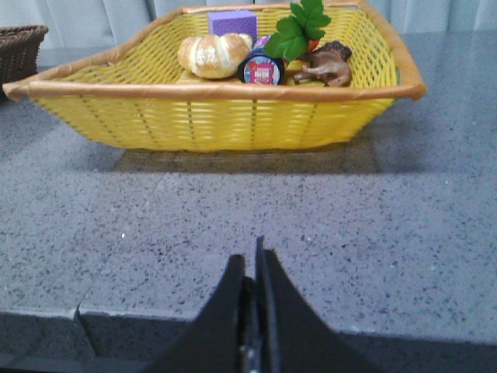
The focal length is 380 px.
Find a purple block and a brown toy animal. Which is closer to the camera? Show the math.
Purple block: at (231, 22), depth ≈ 49.5 cm
Brown toy animal: at (326, 65), depth ≈ 42.0 cm
Depths: 42.0 < 49.5
Answer: brown toy animal
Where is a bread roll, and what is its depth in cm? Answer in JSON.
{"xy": [213, 54], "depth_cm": 45.5}
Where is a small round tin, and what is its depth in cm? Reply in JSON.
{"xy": [263, 70], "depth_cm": 41.9}
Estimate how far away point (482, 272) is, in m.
0.201
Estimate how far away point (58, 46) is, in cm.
79.1
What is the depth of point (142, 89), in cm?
25.9
